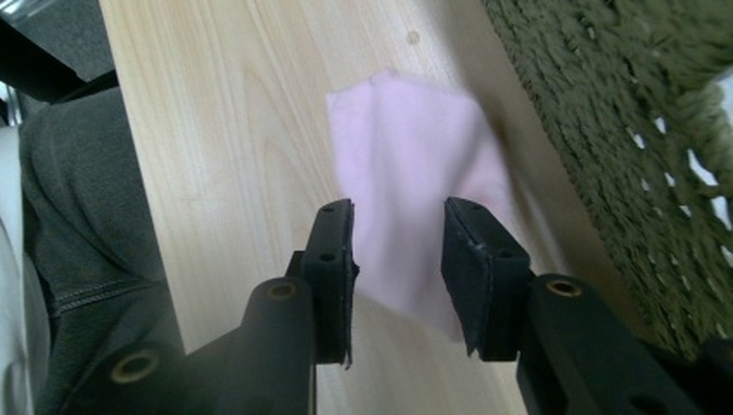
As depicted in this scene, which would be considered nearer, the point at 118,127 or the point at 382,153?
the point at 382,153

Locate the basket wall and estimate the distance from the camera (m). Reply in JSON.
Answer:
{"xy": [623, 130], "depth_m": 0.102}

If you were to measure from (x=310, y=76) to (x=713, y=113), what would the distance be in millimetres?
147

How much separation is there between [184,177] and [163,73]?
0.059m

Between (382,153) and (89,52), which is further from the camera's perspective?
(89,52)

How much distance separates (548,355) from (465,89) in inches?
4.95

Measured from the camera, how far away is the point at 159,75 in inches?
7.77

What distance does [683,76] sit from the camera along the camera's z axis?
0.076m

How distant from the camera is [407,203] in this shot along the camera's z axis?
16.1 cm

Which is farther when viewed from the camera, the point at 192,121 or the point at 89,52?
the point at 89,52

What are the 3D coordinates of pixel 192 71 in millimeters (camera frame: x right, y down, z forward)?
(-89, -70, 193)

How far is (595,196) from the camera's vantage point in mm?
132

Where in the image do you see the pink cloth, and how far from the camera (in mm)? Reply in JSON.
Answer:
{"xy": [415, 156], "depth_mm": 162}

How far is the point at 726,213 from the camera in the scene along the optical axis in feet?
0.259

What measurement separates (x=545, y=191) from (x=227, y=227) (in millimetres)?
141

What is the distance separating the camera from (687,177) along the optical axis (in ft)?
0.281

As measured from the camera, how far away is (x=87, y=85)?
0.421 metres

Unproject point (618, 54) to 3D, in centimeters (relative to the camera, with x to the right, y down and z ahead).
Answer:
(6.2, -3.8, 9.2)

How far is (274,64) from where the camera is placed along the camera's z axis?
0.183m
